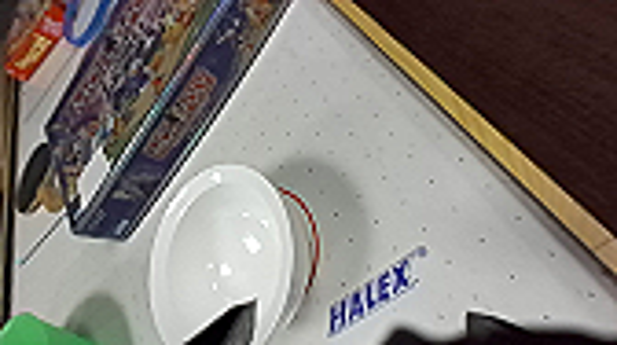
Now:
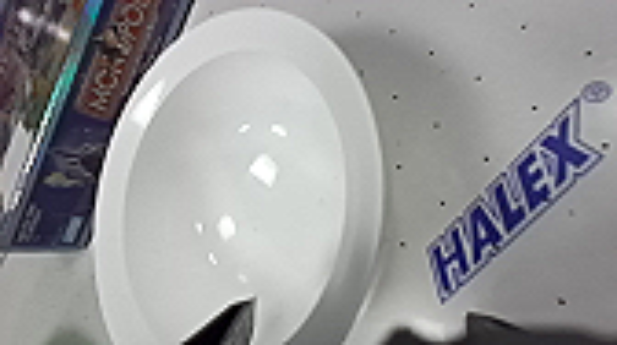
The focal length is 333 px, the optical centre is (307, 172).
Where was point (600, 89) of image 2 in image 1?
[422, 251]
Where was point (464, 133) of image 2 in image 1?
[362, 249]
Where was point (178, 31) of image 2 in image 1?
[219, 108]
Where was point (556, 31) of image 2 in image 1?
[414, 211]
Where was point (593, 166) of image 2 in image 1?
[410, 289]
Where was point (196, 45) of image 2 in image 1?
[227, 171]
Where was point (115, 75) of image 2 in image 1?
[172, 133]
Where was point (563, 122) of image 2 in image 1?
[404, 262]
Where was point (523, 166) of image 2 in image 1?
[382, 278]
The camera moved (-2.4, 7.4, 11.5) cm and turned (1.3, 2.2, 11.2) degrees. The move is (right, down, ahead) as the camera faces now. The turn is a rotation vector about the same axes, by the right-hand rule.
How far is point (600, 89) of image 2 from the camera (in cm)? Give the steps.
Match in image 1: (422, 251)
Lens distortion: small
Corrected for the turn = (422, 251) rotated by (-1.3, -2.2, -11.2) degrees = (422, 235)
Parallax in x = 422 − 600 = -178 px
Pixels from centre = 422 − 307 = 115 px
Depth = (focal length × move right − pixels from centre × move ahead) / parallax = (333 × (-2.4) − 115 × 11.5) / (-178) = (-799.2 − 1322.5) / (-178) = -2121.7 / (-178) = 11.9 cm
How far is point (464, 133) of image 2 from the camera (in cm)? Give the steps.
Match in image 1: (362, 249)
Lens distortion: small
Corrected for the turn = (362, 249) rotated by (-1.3, -2.2, -11.2) degrees = (364, 246)
Parallax in y = 246 − 133 = 113 px
Pixels from centre = 246 − 172 = 74 px
Depth = (focal length × move down − pixels from centre × move ahead) / parallax = (333 × 7.4 − 74 × 11.5) / 113 = (2464.2 − 851) / 113 = 1613.2 / 113 = 14.3 cm
